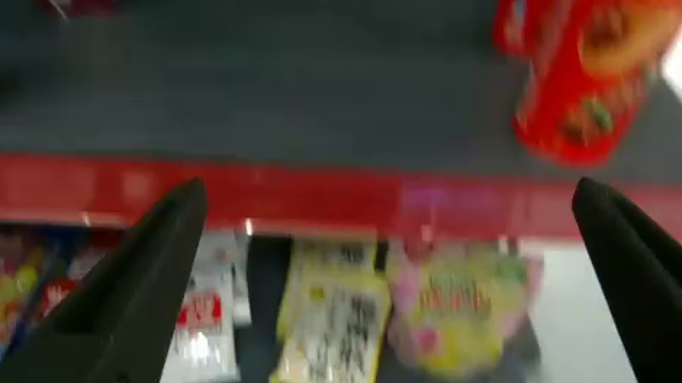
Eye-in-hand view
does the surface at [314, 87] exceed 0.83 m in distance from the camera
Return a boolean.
False
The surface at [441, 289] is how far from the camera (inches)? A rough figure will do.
22 in.
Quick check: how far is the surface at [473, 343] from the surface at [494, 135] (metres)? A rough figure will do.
0.36 m.
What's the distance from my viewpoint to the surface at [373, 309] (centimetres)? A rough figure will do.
67 cm.
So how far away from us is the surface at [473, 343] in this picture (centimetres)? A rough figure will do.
59 cm.
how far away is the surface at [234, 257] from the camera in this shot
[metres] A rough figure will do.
0.69 m.
